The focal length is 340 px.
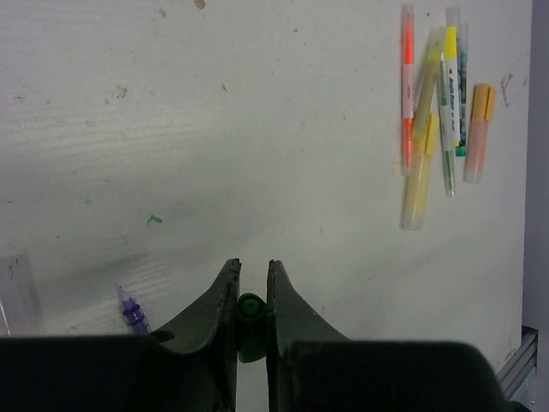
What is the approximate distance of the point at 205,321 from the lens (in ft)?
0.266

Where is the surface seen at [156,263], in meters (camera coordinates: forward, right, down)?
(0.189, -0.070, 0.031)

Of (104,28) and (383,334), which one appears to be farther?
(383,334)

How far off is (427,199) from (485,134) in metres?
0.125

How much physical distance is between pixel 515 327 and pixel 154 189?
25.44 inches

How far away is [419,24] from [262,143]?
22.0 centimetres

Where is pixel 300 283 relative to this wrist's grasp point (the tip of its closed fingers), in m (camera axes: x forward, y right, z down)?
(0.108, 0.024, 0.033)

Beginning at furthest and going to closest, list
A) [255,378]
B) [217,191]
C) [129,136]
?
[255,378]
[217,191]
[129,136]

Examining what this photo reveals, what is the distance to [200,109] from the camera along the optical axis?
19.6 centimetres

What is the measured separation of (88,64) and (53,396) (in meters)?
0.172

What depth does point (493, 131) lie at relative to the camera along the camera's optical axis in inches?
17.36

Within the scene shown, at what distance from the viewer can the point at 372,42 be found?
0.921ft

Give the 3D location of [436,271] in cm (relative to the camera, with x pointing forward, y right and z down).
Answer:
(38.2, 18.0, 7.2)

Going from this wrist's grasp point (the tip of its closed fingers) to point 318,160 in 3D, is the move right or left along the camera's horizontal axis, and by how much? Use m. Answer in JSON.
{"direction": "right", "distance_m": 0.038}

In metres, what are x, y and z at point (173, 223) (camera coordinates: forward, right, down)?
(0.193, -0.061, 0.009)

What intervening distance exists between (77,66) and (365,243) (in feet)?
0.805

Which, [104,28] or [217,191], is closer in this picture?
[104,28]

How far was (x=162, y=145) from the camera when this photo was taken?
0.185 m

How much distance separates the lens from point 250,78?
21.4cm

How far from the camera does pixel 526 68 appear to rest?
19.25 inches

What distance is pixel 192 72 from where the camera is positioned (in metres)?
0.191

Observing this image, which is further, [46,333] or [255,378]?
[255,378]

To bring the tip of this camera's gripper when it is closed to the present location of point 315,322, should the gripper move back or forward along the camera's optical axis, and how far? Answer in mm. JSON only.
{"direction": "back", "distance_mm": 68}

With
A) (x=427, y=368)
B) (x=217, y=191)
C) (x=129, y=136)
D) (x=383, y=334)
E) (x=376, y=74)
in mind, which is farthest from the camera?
(x=383, y=334)

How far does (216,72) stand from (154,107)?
1.76 inches

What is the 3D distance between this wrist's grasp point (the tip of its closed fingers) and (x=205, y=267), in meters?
0.071

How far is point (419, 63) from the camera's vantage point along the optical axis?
0.323m
